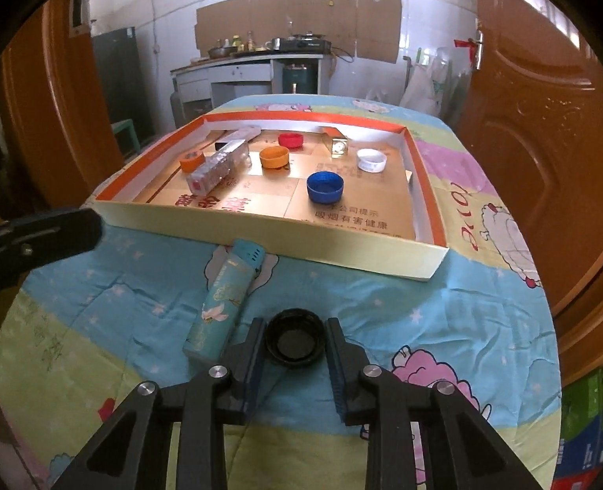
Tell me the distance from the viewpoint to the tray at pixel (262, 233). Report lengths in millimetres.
About 151 mm.
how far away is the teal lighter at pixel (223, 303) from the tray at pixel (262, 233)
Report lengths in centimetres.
About 5.0 cm.
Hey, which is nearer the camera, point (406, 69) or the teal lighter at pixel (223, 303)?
The teal lighter at pixel (223, 303).
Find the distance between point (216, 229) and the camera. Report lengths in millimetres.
About 159 mm.
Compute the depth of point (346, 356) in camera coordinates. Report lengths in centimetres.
About 8.6 cm.
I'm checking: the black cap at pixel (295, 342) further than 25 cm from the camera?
No.
